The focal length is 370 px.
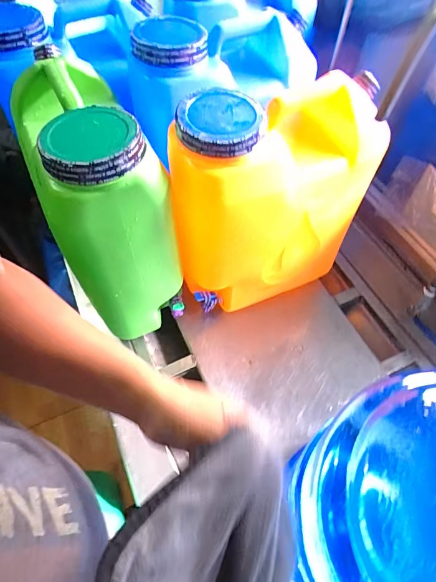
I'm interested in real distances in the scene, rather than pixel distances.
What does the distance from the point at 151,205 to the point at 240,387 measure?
39.8 centimetres

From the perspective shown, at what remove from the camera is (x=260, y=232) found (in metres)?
0.569

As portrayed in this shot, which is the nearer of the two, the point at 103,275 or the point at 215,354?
the point at 103,275

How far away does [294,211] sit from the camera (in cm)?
55.2

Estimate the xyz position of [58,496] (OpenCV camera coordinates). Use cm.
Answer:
(-13.5, 17.4, 31.0)

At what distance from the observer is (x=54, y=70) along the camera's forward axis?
1.714 ft

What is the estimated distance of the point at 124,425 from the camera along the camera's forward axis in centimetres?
66.8

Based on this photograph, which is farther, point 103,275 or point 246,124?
point 103,275

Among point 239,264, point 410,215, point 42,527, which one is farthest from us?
point 410,215

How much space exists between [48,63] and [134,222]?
28.0 cm

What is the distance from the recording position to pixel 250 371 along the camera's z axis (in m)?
0.732

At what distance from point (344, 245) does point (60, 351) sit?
0.852m

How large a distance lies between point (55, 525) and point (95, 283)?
367mm

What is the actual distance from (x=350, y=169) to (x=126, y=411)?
0.473 metres

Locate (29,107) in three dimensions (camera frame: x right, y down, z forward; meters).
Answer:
(-0.294, -0.286, 0.569)

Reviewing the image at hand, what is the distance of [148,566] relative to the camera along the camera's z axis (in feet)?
0.702

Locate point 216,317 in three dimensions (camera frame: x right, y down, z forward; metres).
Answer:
(-0.004, 0.060, 0.823)

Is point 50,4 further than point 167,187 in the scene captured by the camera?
Yes

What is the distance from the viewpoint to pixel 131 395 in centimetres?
33.2

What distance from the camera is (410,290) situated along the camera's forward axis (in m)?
0.918

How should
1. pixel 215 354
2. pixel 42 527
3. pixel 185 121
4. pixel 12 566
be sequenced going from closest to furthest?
1. pixel 12 566
2. pixel 42 527
3. pixel 185 121
4. pixel 215 354

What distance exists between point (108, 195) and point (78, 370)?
21.5cm

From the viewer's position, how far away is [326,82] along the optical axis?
0.566 m
